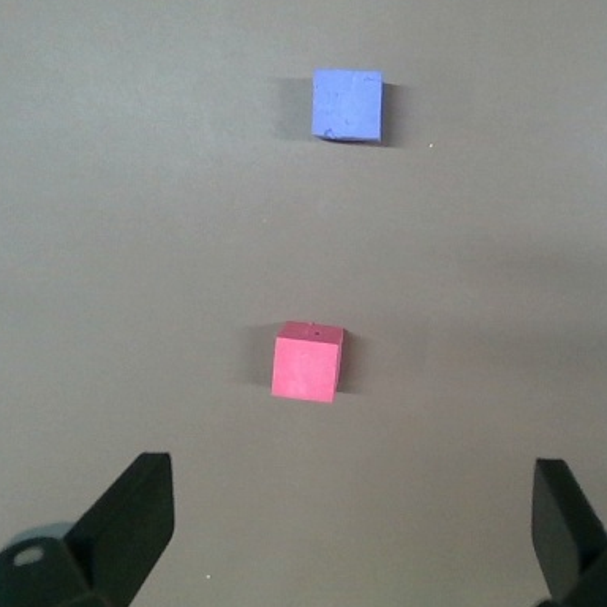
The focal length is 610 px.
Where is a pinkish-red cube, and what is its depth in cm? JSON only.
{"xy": [310, 361], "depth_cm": 58.6}
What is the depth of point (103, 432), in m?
0.653
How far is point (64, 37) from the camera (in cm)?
59.2
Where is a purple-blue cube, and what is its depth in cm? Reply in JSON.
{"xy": [348, 108], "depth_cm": 54.8}
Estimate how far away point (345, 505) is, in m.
0.667
